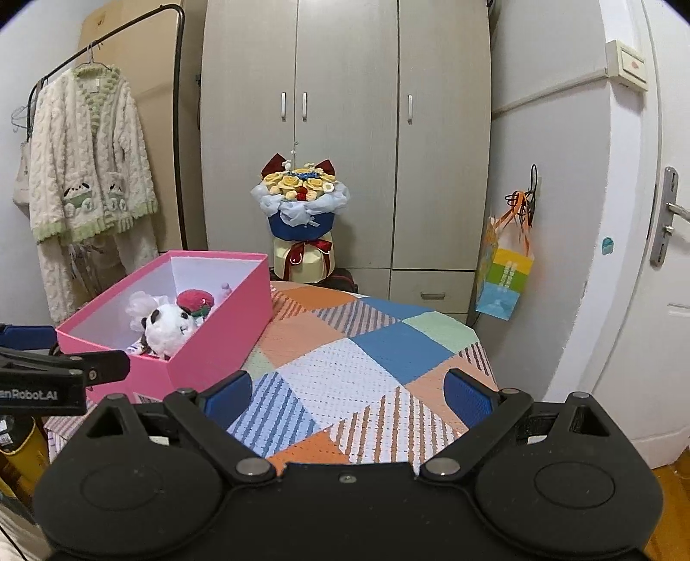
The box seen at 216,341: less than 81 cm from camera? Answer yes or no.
Yes

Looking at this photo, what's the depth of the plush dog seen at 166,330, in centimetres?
35.2 cm

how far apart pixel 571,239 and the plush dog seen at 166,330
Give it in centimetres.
78.7 cm

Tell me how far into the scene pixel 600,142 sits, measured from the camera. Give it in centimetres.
43.5 cm

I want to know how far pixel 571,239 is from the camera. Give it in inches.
23.2 in

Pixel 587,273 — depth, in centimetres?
53.0 cm

